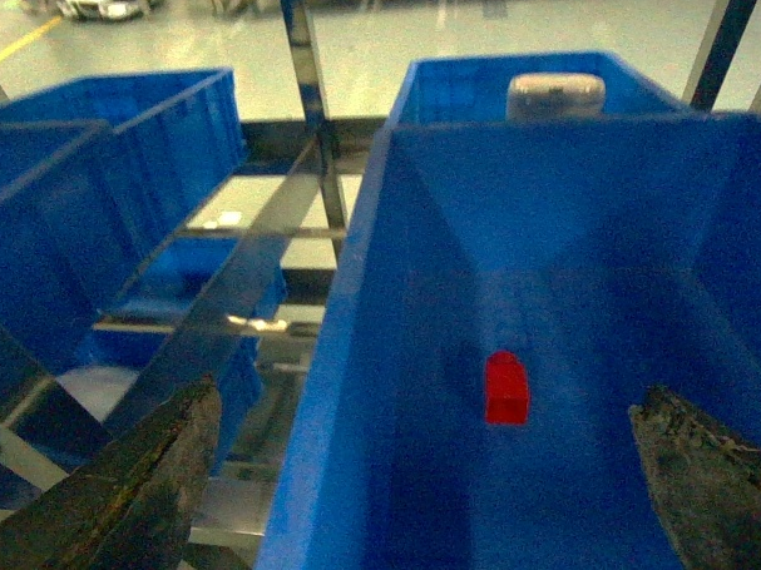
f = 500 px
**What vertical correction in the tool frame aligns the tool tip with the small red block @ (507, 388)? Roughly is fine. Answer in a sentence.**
The gripper's vertical error to the small red block @ (507, 388), expressed in its own frame, is 20 centimetres down.

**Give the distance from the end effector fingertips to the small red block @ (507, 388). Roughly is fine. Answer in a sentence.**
The small red block @ (507, 388) sits 31 centimetres from the gripper's fingertips.

